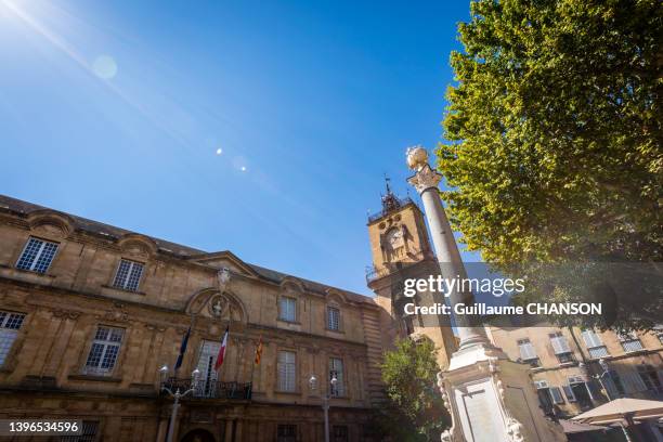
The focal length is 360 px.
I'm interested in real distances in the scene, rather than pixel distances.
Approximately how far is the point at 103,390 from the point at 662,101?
65.7ft

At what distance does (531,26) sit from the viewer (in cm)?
883

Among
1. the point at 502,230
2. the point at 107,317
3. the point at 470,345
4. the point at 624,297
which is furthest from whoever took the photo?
the point at 107,317

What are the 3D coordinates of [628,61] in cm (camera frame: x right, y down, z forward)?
(659, -354, 791)

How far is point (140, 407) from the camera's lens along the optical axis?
14734 mm

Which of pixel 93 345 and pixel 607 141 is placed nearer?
pixel 607 141

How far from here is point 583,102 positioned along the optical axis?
8.43 m

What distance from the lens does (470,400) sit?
7699mm

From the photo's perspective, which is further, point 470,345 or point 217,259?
point 217,259

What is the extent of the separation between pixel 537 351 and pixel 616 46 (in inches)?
1034

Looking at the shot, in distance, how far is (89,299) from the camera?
51.7 feet

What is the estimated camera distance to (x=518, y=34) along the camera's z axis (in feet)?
29.5

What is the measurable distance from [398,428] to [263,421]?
713 centimetres

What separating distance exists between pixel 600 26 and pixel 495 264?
781 cm

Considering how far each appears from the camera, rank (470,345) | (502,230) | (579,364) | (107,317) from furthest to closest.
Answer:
1. (579,364)
2. (107,317)
3. (502,230)
4. (470,345)

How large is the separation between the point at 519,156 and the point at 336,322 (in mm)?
17989

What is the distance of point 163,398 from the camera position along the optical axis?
15.0m

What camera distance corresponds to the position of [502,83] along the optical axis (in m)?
9.28

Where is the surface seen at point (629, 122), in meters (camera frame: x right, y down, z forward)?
(6.97, -2.29, 8.33)

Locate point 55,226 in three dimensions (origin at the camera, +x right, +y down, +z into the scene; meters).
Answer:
(-12.87, 0.28, 16.64)

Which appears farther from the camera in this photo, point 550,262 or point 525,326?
point 525,326

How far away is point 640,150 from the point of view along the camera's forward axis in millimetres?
8164

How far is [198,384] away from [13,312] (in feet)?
26.2
